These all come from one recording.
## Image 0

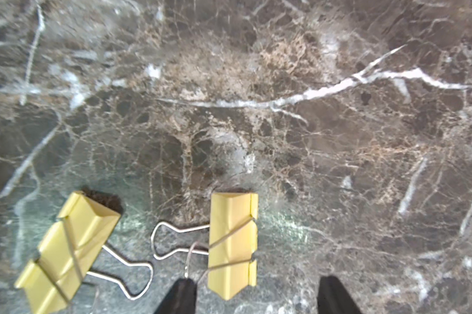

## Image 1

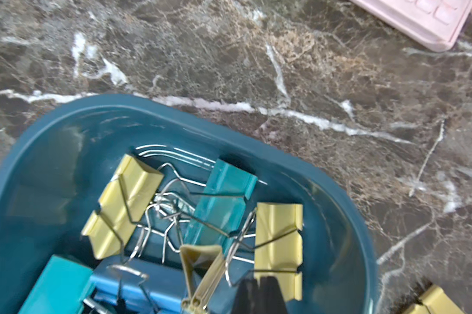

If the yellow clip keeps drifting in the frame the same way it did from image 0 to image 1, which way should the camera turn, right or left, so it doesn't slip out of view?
Left

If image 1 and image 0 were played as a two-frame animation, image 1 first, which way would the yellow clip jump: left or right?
Right

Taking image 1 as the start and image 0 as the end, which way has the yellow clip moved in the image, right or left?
Right

